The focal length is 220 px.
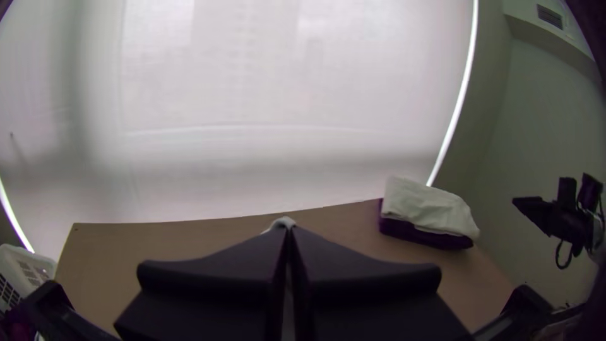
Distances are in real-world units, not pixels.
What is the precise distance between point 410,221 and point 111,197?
2.602 ft

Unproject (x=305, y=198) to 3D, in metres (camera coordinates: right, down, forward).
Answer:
(0.056, 0.074, 0.673)

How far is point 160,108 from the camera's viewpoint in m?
0.386

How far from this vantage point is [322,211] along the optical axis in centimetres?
60.9

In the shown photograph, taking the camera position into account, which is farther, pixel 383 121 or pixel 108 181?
pixel 383 121

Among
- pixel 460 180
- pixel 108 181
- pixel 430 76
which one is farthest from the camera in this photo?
pixel 460 180

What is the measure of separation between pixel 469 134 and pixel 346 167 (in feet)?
2.570

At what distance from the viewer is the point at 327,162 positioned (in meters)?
0.631

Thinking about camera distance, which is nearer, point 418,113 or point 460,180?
point 418,113

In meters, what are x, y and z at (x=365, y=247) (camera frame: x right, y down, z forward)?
(0.195, 0.184, 0.501)

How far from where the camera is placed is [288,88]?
47.4 centimetres

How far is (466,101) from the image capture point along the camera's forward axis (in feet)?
2.428

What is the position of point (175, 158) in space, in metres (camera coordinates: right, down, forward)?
(-0.259, -0.038, 0.456)

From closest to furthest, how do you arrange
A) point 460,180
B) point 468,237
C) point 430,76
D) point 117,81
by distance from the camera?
point 117,81, point 468,237, point 430,76, point 460,180

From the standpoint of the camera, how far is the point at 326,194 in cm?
70.1

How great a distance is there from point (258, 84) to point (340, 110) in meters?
0.234

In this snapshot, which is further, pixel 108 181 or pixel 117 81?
pixel 108 181

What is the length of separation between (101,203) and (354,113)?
74.5 cm

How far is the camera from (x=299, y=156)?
0.584m

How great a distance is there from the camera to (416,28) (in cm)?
48.8

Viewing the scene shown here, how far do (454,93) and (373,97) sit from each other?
0.539 meters

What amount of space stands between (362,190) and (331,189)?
149mm

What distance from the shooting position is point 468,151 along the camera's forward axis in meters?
0.860
